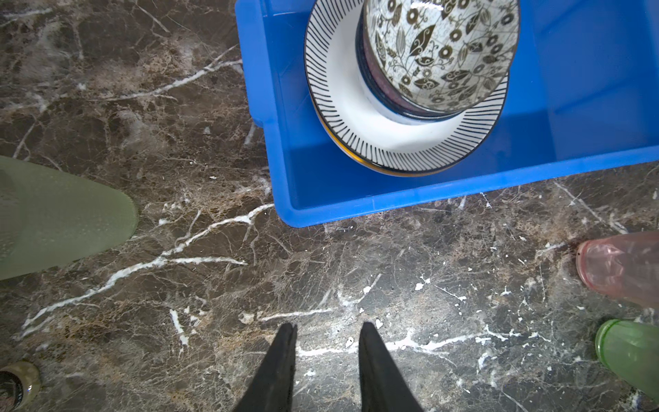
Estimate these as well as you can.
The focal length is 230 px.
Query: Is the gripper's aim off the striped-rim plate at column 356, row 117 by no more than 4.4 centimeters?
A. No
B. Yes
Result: A
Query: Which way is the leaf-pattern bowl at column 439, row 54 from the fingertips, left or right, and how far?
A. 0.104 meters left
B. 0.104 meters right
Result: B
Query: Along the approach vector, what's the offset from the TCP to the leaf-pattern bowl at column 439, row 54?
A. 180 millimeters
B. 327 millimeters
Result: A
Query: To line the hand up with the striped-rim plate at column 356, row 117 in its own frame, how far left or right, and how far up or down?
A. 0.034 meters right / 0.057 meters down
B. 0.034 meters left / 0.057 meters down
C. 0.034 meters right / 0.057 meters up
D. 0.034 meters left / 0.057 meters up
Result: C
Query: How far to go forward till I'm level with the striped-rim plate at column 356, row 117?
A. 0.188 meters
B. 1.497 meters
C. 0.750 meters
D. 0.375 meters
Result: A
